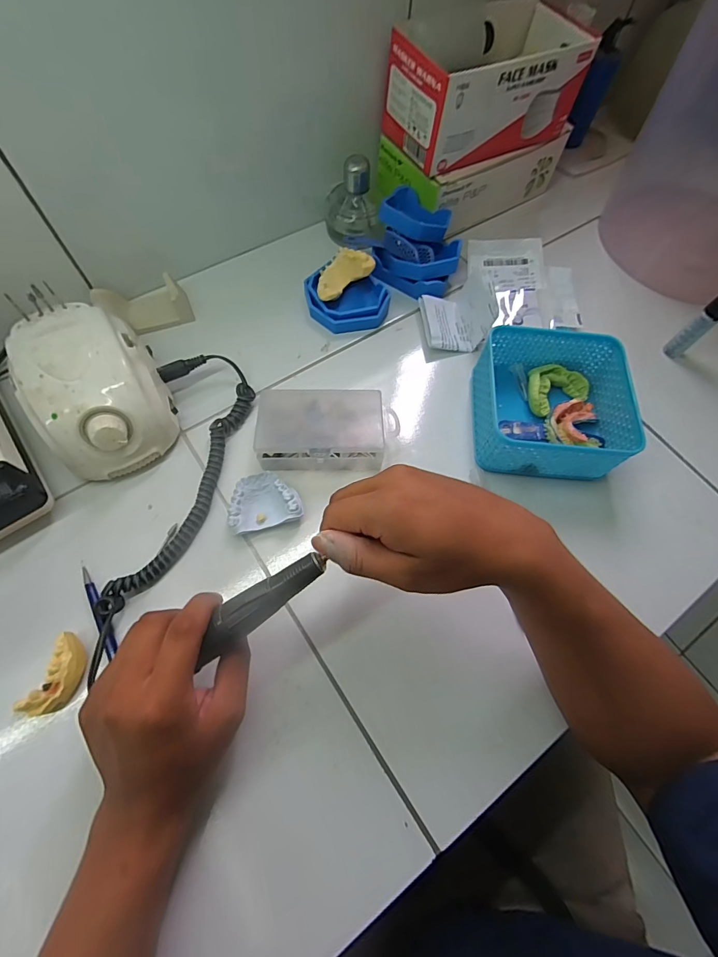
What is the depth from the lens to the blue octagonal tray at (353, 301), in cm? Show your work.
Edge pixels: (305, 297), (390, 297)
Real size across the view ≈ 9.6 cm
Size in the image = 390 - 305 = 85 px
Focal length ≈ 410 px
Depth = focal length · real size / size in the image = 410 · 9.6 / 85 = 46.3 cm
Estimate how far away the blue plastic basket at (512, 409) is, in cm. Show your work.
Edge pixels: (470, 402), (638, 402)
Real size across the view ≈ 16.0 cm
Size in the image = 638 - 470 = 168 px
Depth = focal length · real size / size in the image = 410 · 16.0 / 168 = 39.0 cm
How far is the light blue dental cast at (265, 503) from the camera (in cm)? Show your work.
Edge pixels: (227, 510), (303, 510)
Real size across the view ≈ 6.8 cm
Size in the image = 303 - 227 = 76 px
Depth = focal length · real size / size in the image = 410 · 6.8 / 76 = 36.7 cm
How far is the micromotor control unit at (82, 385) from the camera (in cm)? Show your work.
Edge pixels: (29, 292), (140, 470)
Real size across the view ≈ 18.9 cm
Size in the image = √((140 - 29)² + (470 - 292)²) = 210 px
Depth = focal length · real size / size in the image = 410 · 18.9 / 210 = 36.9 cm
